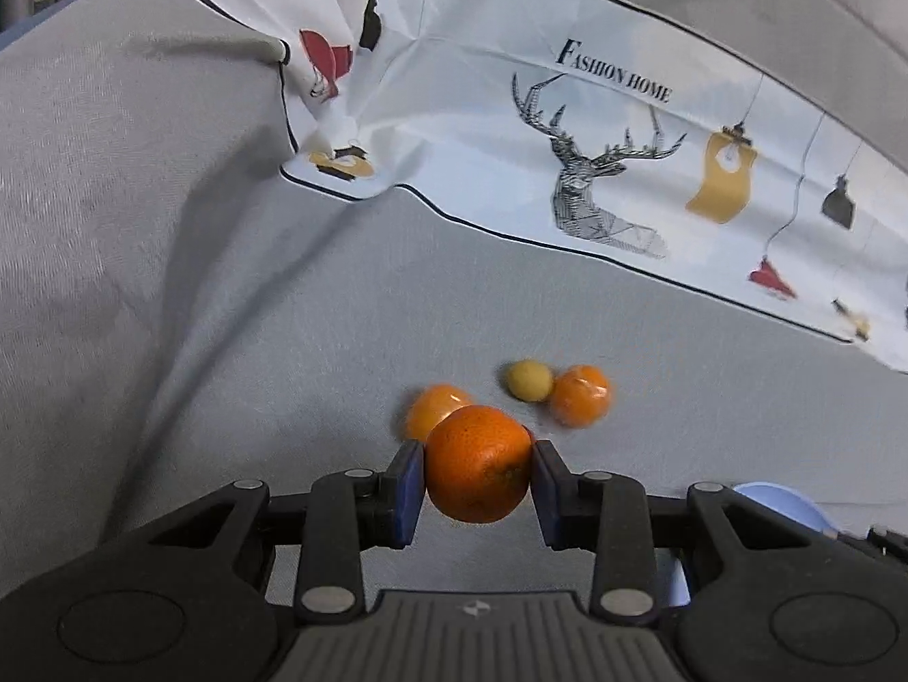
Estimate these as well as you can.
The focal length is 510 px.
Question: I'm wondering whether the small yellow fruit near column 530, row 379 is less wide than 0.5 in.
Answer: no

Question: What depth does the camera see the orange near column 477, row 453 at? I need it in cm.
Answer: It's roughly 14.2 cm from the lens.

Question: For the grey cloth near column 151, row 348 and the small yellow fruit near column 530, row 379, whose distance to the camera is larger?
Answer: The small yellow fruit is the more distant one.

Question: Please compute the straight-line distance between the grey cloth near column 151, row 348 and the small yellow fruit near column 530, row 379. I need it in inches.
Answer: Close to 8.4 in.

